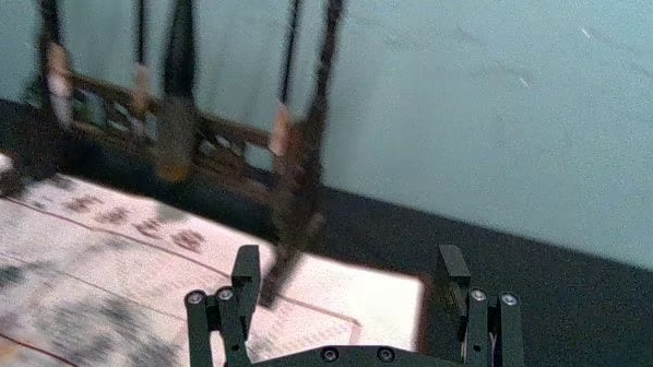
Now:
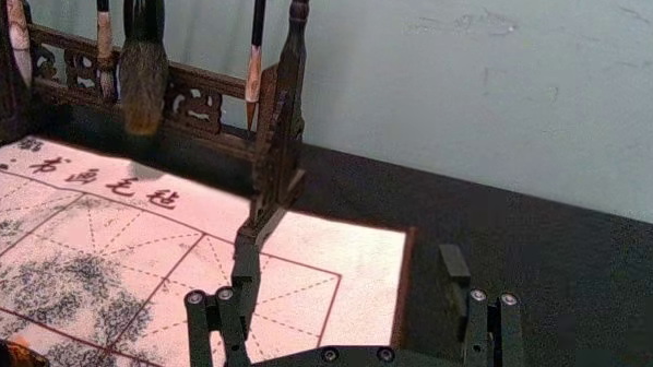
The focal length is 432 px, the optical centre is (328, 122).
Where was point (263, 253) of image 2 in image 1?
[285, 298]
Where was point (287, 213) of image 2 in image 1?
[306, 258]
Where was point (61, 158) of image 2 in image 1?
[92, 198]
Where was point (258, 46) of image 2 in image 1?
[284, 101]
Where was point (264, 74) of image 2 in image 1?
[290, 127]
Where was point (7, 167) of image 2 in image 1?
[40, 205]
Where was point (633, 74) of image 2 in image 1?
[642, 127]
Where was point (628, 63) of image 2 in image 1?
[636, 116]
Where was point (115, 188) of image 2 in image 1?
[143, 229]
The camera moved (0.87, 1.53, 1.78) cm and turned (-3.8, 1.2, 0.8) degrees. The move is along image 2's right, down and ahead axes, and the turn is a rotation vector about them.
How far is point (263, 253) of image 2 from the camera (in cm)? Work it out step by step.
Same point in image 1: (285, 298)
Lens distortion: small
Without the rotation = (285, 298) rotated by (3.8, -1.2, -0.8) degrees = (279, 266)
Parallax in x = 279 − 263 = 16 px
Pixels from centre = 279 − 328 = -49 px
Depth = (focal length × move right − pixels from centre × move ahead) / parallax = (432 × 0.87 − (-49) × 1.78) / 16 = (375.84 − (-87.22)) / 16 = 463.06 / 16 = 28.9 cm
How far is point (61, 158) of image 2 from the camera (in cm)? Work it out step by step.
Same point in image 1: (92, 198)
Lens distortion: small
Without the rotation = (92, 198) rotated by (3.8, -1.2, -0.8) degrees = (83, 173)
Parallax in x = 83 − 61 = 22 px
Pixels from centre = 83 − 328 = -245 px
Depth = (focal length × move right − pixels from centre × move ahead) / parallax = (432 × 0.87 − (-245) × 1.78) / 22 = (375.84 − (-436.1)) / 22 = 811.94 / 22 = 36.9 cm
